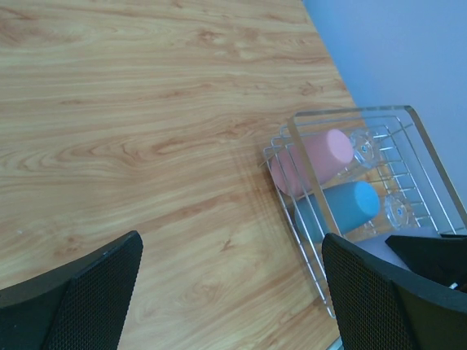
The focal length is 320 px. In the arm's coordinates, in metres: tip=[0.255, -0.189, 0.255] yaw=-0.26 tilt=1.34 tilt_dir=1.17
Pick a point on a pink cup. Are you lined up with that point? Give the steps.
Pink cup: pixel (318, 159)
Spot straight below the gripper: (114, 300)
Gap right in the image ≈ 0.212 m
Gap up in the image ≈ 0.187 m
Image right, in the arm's axes = (cos(yaw), sin(yaw)) = (cos(-0.26), sin(-0.26)) = (0.966, -0.257)
Image up, in the arm's axes = (-sin(yaw), cos(yaw)) = (0.257, 0.966)
Move = gap right × image right + gap up × image up = 0.212 × (0.966, -0.257) + 0.187 × (0.257, 0.966) = (0.253, 0.126) m
Target = tip + move = (0.255, -0.189) + (0.253, 0.126) = (0.508, -0.063) m
Distance to move = √(0.253² + 0.126²) = 0.283 m
Lined up (within 0.02 m)? 0.283 ≥ 0.02, so no
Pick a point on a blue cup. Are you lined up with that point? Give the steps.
Blue cup: pixel (350, 206)
Spot straight below the gripper: (114, 300)
Gap right in the image ≈ 0.251 m
Gap up in the image ≈ 0.123 m
Image right, in the arm's axes = (cos(yaw), sin(yaw)) = (cos(-0.26), sin(-0.26)) = (0.966, -0.257)
Image up, in the arm's axes = (-sin(yaw), cos(yaw)) = (0.257, 0.966)
Move = gap right × image right + gap up × image up = 0.251 × (0.966, -0.257) + 0.123 × (0.257, 0.966) = (0.274, 0.054) m
Target = tip + move = (0.255, -0.189) + (0.274, 0.054) = (0.529, -0.135) m
Distance to move = √(0.274² + 0.054²) = 0.279 m
Lined up (within 0.02 m)? 0.279 ≥ 0.02, so no
